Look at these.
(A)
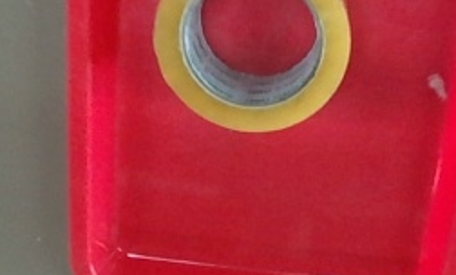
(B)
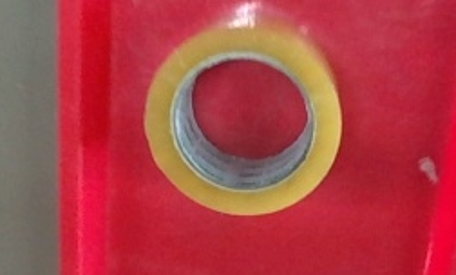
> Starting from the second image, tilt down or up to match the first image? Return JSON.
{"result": "down"}
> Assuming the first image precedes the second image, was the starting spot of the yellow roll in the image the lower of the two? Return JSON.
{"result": "no"}
